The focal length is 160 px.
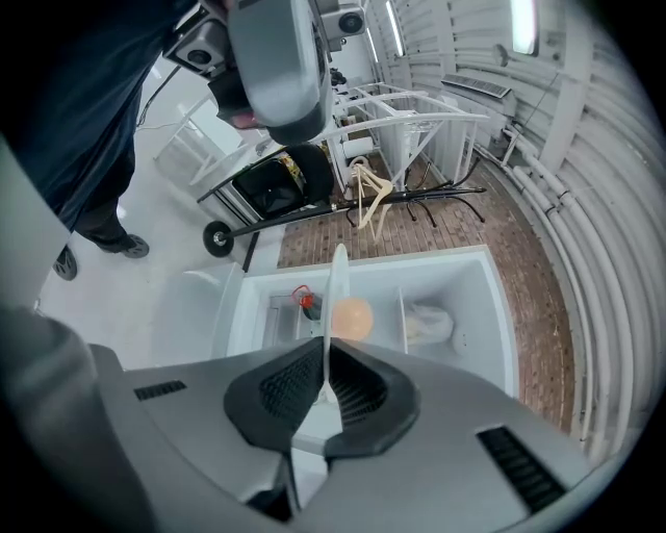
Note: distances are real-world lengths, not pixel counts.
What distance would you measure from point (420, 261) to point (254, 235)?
1513 mm

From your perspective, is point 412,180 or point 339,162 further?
point 412,180

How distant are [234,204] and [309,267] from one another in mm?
1205

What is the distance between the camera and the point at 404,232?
1131 millimetres

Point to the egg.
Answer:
(353,318)

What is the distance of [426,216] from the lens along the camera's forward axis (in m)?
1.138

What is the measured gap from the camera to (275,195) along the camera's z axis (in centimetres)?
107.1

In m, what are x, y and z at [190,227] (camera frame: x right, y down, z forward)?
(-0.996, -0.249, 0.869)

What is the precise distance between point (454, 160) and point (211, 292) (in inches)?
68.94

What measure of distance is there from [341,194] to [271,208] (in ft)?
1.869

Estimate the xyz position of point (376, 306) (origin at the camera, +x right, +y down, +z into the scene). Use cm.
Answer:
(22.2, 22.4, 77.4)

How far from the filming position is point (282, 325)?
55.7cm

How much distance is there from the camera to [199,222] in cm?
93.3

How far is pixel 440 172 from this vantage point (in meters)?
1.210

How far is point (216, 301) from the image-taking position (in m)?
0.446

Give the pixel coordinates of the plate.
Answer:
(336, 272)

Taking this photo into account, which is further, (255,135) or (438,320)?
(255,135)

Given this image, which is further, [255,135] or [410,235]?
[410,235]

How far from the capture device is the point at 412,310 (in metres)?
0.607
